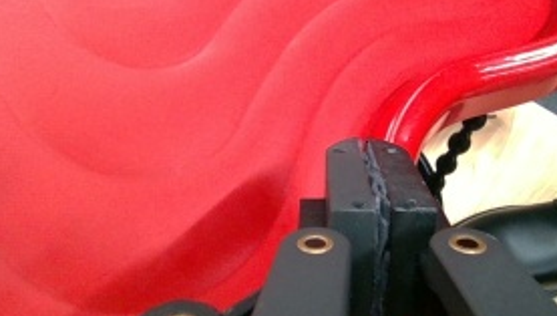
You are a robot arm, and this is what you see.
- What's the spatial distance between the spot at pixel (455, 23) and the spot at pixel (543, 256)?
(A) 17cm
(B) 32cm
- (B) 32cm
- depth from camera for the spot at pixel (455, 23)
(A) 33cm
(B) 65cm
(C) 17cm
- (C) 17cm
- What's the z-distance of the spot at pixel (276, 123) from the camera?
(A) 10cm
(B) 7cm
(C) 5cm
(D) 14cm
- (D) 14cm
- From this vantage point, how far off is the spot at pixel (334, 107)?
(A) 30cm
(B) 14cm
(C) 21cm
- (B) 14cm
